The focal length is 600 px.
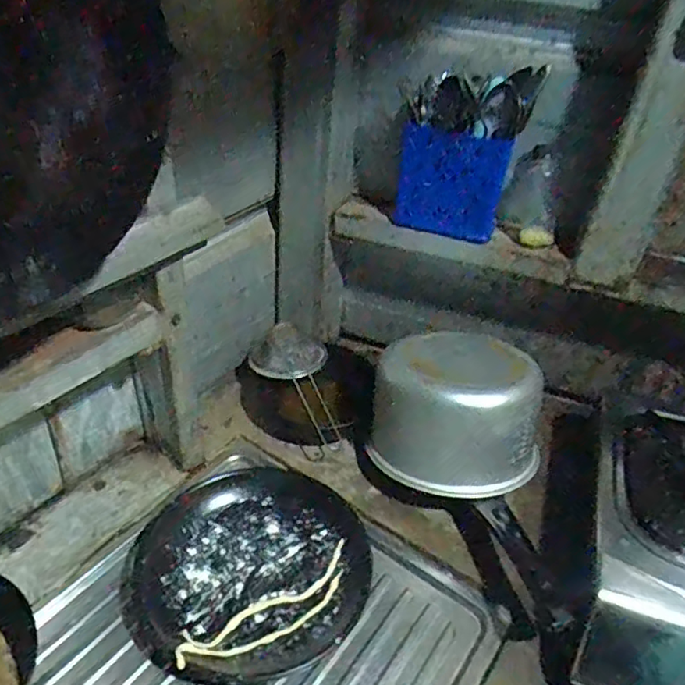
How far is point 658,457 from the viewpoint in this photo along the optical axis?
0.745 m

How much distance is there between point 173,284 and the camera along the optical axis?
0.636 metres

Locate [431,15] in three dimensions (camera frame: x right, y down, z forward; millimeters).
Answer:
(101, -372, 684)

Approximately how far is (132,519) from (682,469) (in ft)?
2.212

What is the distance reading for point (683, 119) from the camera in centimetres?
58.6

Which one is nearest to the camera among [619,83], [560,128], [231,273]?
[619,83]

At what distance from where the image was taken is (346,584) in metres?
0.692

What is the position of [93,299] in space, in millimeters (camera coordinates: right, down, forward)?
(-234, -41, 564)

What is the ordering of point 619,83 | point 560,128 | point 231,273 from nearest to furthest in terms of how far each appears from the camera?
1. point 619,83
2. point 560,128
3. point 231,273

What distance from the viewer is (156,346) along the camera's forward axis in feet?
2.143

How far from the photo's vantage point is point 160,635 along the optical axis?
0.633 m

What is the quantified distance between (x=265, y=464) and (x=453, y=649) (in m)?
0.327

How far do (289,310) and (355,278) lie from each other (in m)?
0.114

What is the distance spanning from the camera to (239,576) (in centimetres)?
68.9

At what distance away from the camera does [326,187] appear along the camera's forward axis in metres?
0.814

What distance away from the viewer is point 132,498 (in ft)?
2.502

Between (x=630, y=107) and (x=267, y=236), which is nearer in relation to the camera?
(x=630, y=107)

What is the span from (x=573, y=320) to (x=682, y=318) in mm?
137

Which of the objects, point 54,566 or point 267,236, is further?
point 267,236

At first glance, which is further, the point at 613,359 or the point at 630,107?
the point at 613,359

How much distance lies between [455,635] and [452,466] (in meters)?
0.196

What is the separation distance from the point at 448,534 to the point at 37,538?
19.35 inches

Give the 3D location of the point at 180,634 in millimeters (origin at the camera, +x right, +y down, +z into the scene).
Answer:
(-171, 308, 634)
